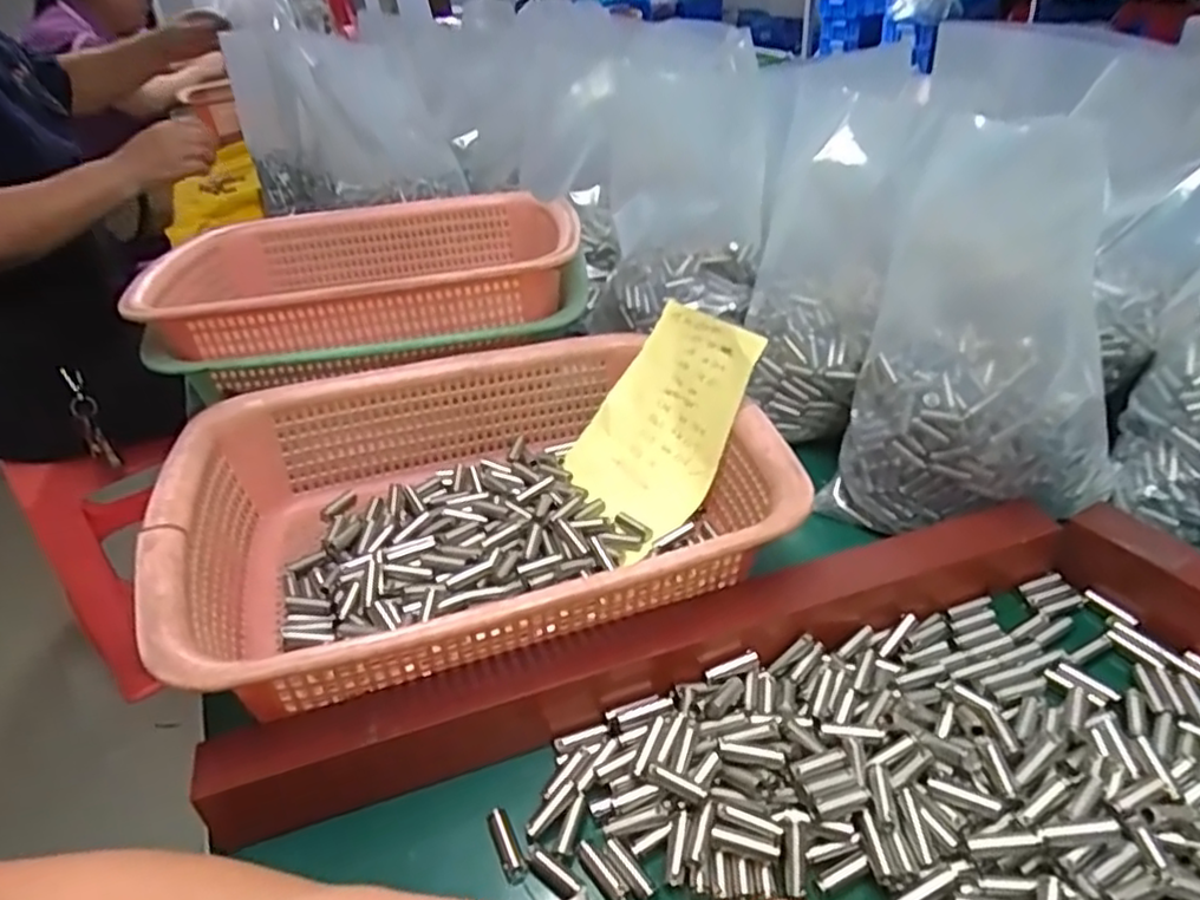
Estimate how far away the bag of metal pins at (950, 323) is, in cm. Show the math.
Endpoints: (958, 115), (958, 514)
Physical size ≈ 22.1 cm
Apparent size = 514 - 115 = 399 px
Focal length ≈ 750 px
Depth = focal length × physical size / apparent size = 750 × 22.1 / 399 = 41.5 cm
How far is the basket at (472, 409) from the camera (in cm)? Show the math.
Endpoints: (134, 635), (788, 443)
Physical size ≈ 36.4 cm
Apparent size = √((788 - 134)² + (635 - 443)²) = 682 px
Depth = focal length × physical size / apparent size = 750 × 36.4 / 682 = 40.0 cm
